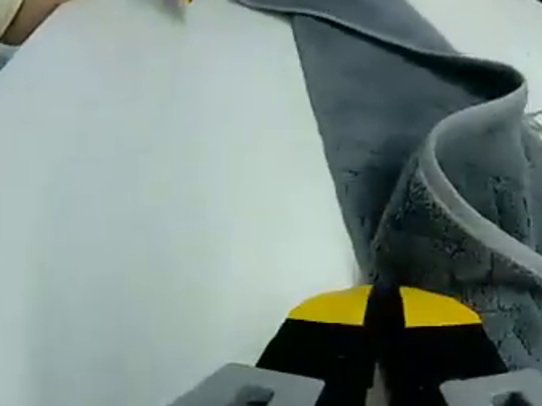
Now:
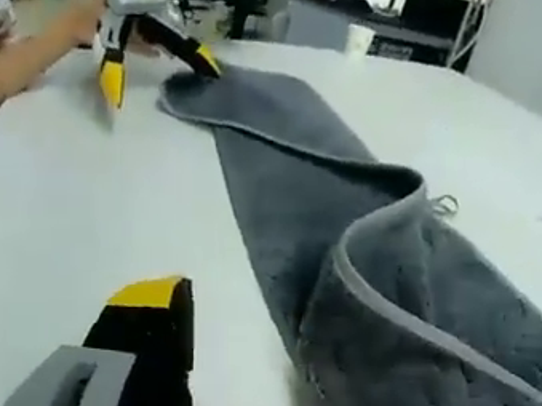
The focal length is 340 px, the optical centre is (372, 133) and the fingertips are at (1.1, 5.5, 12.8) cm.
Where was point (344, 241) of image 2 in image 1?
[433, 141]
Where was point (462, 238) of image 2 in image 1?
out of view
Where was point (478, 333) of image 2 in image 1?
out of view
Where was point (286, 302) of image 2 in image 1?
[365, 203]
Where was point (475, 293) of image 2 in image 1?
out of view
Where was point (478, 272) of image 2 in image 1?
out of view
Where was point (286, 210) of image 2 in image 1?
[369, 100]
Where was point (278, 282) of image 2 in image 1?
[359, 177]
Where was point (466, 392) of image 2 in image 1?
out of view
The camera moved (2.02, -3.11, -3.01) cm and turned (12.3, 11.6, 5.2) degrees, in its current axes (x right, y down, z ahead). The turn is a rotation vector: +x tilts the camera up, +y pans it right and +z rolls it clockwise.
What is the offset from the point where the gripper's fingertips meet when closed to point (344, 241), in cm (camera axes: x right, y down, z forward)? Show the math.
Same point in image 1: (433, 141)
Lens distortion: too large to triangulate
Estimated depth ~ 19.3 cm
Right of the camera ~ -1.7 cm
Down from the camera ~ 6.4 cm
From the fingertips = (right, down, depth) - fingertips = (-1.7, 6.4, 19.3) - (1.1, 5.5, 12.8) = (-2.8, 0.9, 6.5) cm
If I closed now, would that point be between the fingertips? no
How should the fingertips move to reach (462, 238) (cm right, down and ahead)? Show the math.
Same point in image 1: out of view, so can't triangulate
Estimated depth ~ 28.0 cm
Right of the camera ~ 7.9 cm
Down from the camera ~ 9.3 cm
From the fingertips = (right, down, depth) - fingertips = (7.9, 9.3, 28.0) - (1.1, 5.5, 12.8) = (6.8, 3.8, 15.2) cm
If I closed now, would that point be between the fingertips? no
